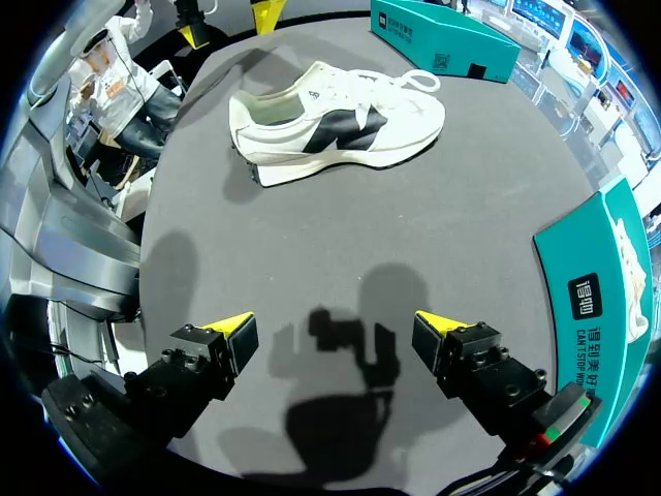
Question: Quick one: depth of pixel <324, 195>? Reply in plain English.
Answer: Somewhere near 26.9 cm.

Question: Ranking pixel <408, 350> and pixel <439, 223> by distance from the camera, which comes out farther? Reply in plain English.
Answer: I think pixel <439, 223>.

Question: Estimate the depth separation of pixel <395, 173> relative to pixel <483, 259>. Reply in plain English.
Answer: Something like 5.1 cm.

